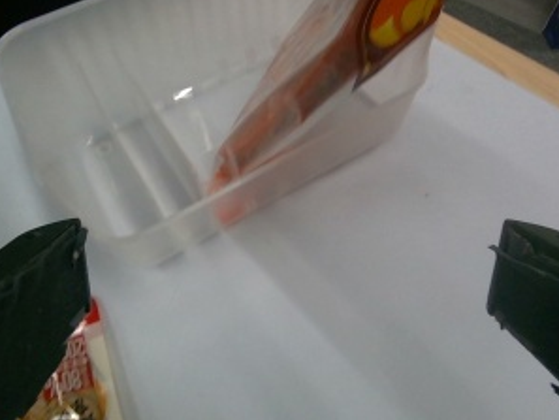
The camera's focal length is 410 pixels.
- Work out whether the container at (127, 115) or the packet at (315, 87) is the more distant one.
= container
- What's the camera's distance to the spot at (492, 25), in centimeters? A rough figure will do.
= 143
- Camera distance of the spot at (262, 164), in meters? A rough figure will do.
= 0.22
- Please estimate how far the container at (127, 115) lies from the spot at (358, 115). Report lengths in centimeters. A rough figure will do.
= 17
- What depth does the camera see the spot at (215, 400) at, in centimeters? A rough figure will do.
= 21
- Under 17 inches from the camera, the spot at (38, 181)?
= yes
